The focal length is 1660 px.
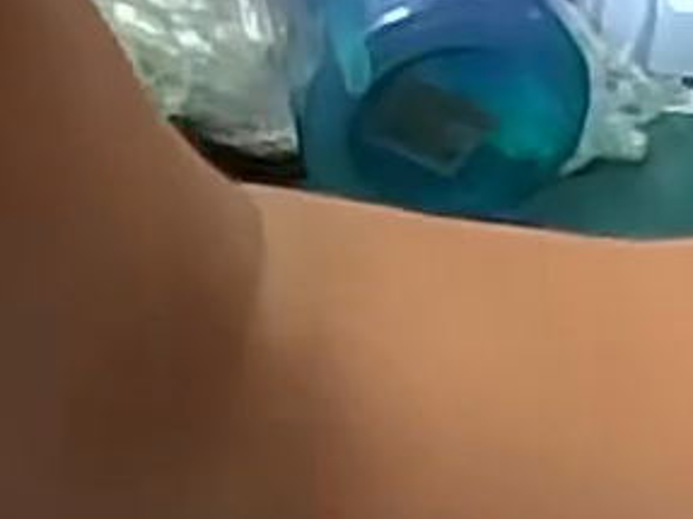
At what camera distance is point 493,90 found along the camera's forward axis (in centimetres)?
47.9

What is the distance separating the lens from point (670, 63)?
0.608 meters

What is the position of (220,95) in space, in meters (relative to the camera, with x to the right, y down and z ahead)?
(-0.041, -0.054, 0.544)

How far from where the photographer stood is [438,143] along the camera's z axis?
1.601 ft

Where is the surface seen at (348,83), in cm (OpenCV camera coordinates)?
(0.1, -5.0, 47.0)

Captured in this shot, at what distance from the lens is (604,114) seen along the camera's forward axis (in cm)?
54.0

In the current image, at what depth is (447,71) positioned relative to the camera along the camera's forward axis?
1.541ft

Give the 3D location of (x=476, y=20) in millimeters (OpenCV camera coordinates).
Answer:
(37, -68, 468)

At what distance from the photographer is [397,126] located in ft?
1.578

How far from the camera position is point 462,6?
18.38 inches

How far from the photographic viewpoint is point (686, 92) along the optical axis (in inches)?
22.55

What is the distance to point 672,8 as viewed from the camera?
60.1 cm
